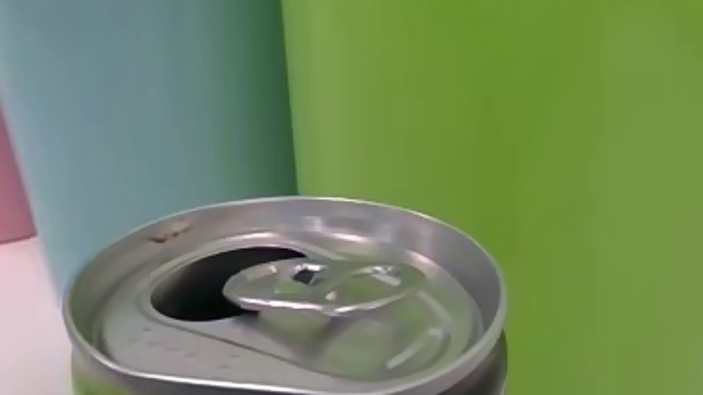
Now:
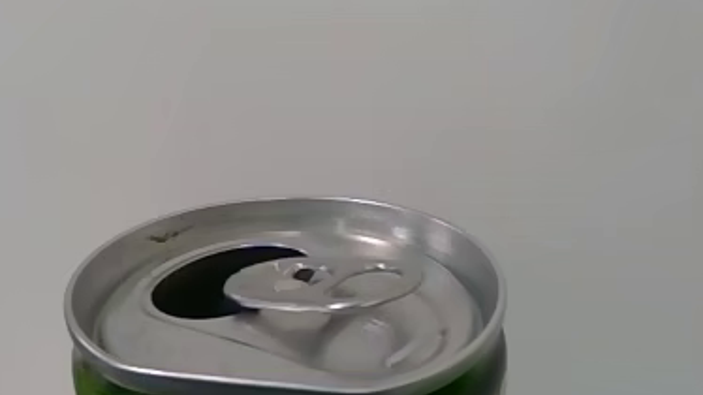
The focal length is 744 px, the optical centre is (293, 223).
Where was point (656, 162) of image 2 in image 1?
out of view
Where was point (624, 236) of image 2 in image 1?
out of view
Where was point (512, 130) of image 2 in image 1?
out of view
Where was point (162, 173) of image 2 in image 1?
out of view
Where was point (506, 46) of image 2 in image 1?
out of view
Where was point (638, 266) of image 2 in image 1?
out of view
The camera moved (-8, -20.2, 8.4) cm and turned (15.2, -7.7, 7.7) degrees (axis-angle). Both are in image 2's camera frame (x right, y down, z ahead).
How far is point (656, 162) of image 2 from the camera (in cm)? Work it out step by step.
In image 1: out of view, so can't triangulate
Depth by eye: about 23.7 cm
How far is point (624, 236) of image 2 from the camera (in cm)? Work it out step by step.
In image 1: out of view, so can't triangulate
Depth by eye: about 25.1 cm
